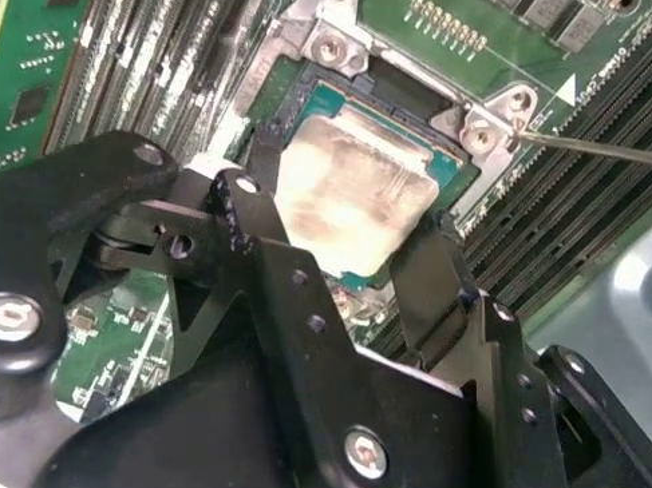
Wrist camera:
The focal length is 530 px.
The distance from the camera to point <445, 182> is 0.15 metres.
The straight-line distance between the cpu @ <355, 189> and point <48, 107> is 0.08 metres.
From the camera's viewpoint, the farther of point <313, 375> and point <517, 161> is point <517, 161>.
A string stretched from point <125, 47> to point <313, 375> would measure 0.10 metres.
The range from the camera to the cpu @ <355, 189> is 0.14 metres.
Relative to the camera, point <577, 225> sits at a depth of 0.16 metres.
